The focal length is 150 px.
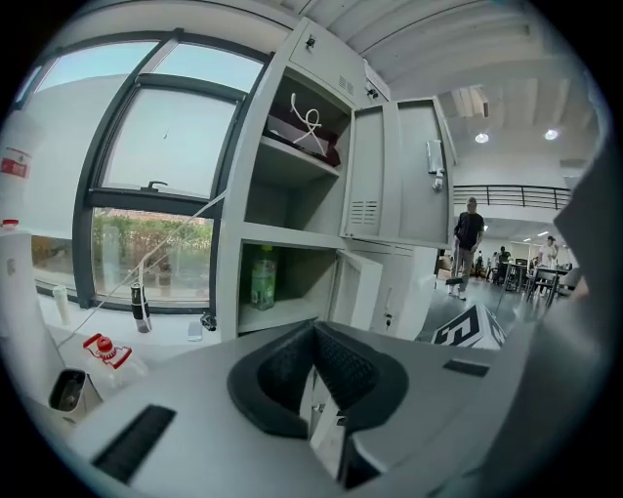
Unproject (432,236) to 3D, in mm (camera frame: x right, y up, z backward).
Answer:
(253, 25, -259)

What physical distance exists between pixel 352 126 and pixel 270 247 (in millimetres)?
439

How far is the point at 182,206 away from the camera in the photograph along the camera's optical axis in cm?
65.8

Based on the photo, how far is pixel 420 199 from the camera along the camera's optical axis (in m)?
0.277

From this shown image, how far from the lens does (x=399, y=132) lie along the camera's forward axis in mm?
284

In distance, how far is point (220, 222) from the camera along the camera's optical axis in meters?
0.770

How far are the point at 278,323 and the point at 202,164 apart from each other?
3.148 ft

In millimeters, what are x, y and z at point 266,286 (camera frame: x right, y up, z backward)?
(-128, -107, -400)

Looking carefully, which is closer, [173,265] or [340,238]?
[340,238]

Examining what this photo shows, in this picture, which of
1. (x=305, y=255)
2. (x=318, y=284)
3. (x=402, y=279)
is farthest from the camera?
(x=402, y=279)

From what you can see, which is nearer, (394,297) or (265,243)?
(265,243)

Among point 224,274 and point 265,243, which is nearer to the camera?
point 224,274

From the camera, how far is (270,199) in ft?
2.134

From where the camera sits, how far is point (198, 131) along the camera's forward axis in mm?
620

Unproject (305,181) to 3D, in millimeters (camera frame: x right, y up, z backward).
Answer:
(-24, 257, -526)

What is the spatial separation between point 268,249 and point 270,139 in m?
0.286

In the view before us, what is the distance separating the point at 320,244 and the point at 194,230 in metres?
0.809

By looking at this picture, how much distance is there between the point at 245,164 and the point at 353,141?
1.064 ft

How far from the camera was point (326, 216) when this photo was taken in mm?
465

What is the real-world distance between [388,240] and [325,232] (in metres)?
0.203

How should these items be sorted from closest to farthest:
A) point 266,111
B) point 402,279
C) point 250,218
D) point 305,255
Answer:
point 266,111 < point 305,255 < point 250,218 < point 402,279

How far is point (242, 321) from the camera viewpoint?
1.036ft

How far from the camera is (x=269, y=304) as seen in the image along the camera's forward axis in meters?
0.407
